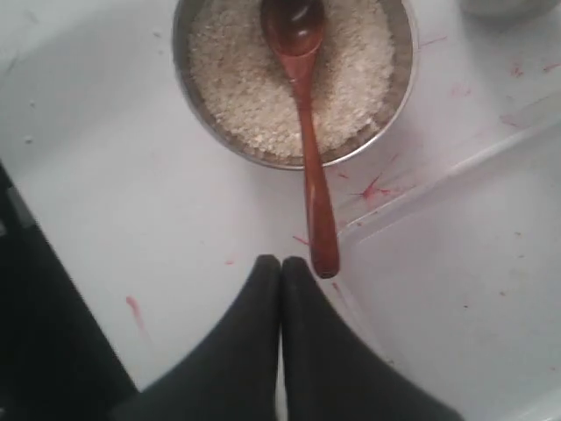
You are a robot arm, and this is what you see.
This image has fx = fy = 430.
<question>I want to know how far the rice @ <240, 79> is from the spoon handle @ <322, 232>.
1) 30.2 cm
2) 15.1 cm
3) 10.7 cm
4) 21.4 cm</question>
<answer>3</answer>
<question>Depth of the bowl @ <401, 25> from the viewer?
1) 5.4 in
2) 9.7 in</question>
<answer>2</answer>
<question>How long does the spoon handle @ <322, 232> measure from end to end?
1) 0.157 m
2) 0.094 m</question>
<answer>2</answer>
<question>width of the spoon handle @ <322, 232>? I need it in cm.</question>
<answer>1.2 cm</answer>
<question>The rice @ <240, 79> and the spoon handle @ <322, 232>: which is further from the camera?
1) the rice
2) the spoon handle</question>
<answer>1</answer>
